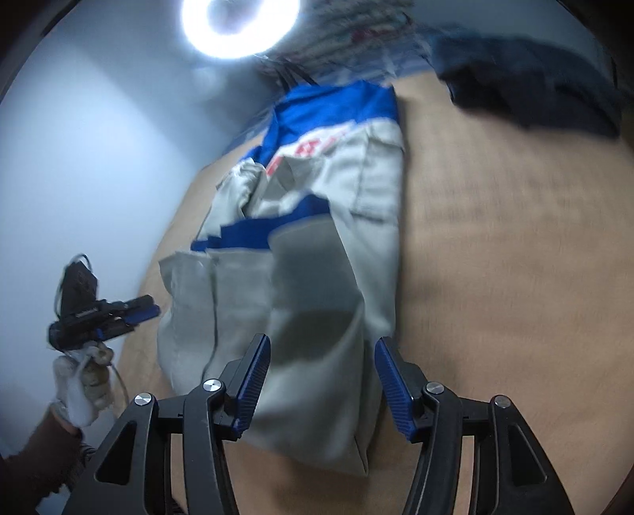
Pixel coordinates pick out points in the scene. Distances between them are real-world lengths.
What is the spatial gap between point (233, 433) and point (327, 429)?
81 mm

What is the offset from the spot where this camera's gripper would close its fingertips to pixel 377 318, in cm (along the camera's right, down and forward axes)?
(3.7, -0.7, 2.1)

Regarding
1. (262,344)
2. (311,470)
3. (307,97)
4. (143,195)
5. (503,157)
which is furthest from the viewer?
(143,195)

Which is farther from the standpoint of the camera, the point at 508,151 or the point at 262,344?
the point at 508,151

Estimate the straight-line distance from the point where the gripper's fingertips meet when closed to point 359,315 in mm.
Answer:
28

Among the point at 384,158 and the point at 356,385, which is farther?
the point at 384,158

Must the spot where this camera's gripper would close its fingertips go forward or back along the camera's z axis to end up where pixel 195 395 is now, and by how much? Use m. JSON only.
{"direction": "back", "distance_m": 0.063}

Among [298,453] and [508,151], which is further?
[508,151]

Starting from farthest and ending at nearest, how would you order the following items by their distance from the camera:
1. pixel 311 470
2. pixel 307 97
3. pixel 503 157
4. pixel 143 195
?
pixel 143 195
pixel 307 97
pixel 503 157
pixel 311 470

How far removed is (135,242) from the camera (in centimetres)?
55.4

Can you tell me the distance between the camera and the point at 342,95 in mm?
378

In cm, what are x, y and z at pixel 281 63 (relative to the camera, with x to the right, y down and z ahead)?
(-8.8, -50.5, 42.6)

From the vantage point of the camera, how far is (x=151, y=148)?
57.5cm

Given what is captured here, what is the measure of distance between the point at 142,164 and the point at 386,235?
2.529 ft

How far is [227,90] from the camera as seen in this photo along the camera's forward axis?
31.79 inches

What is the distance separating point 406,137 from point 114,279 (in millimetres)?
734

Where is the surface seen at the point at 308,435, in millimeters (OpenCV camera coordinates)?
(-6, 99, 123)

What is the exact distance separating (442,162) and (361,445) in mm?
260

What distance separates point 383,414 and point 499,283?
0.120 metres

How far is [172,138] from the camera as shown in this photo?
2.084 ft

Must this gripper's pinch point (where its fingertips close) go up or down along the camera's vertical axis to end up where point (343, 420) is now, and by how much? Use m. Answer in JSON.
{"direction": "down", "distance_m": 0.050}

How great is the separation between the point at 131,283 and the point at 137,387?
331mm

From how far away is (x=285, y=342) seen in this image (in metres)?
0.151

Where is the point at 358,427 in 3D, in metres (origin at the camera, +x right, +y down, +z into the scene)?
(0.024, 0.094, 0.123)

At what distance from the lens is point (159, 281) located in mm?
467

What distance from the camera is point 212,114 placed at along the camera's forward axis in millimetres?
760

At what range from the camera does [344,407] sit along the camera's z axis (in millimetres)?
124
